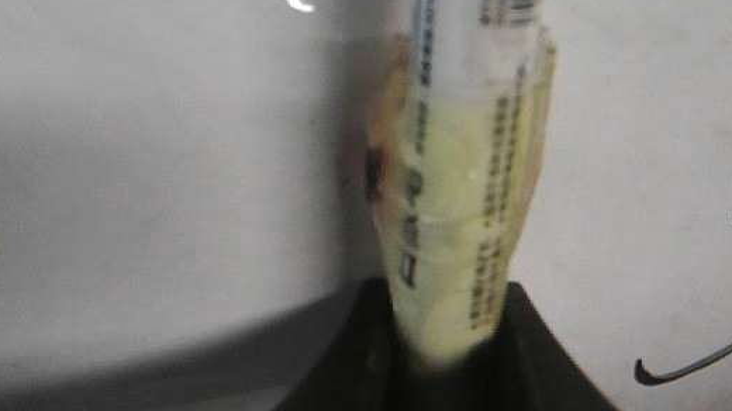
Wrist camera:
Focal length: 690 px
### Figure out if the end effector must move up or down in its own image frame to point at the marker at (472,179). Use a full sentence.
In the wrist camera image, pointing straight at the marker at (472,179) requires the gripper to move up.

### Q: lateral offset of the marker at (472,179) from the end effector's fingertips. Use a full sentence.
Measured sideways from the fingers, the position of the marker at (472,179) is 0.3cm right.

### What's the distance from my viewpoint to the marker at (472,179)? Use a full sentence.
The estimated depth of the marker at (472,179) from the camera is 8.3cm.

